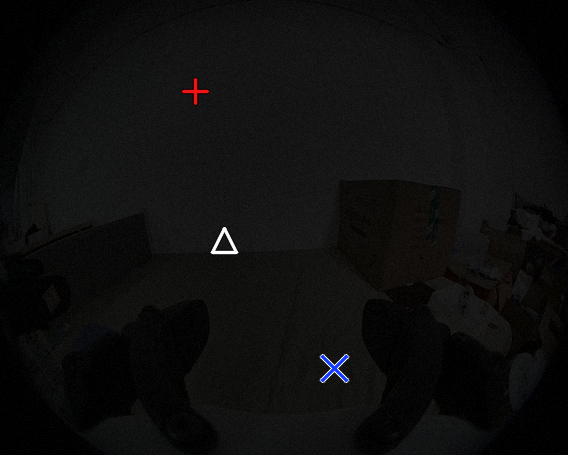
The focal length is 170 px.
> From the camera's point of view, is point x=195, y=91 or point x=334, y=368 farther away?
point x=195, y=91
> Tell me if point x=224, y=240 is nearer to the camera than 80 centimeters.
no
